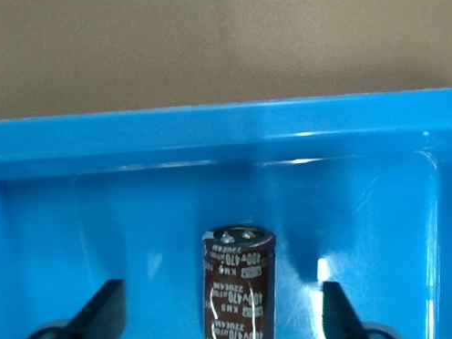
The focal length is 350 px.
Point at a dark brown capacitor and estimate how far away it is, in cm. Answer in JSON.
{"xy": [238, 303], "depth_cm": 13.4}
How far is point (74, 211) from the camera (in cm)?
15.7
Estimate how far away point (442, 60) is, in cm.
15.2
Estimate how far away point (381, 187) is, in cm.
15.7
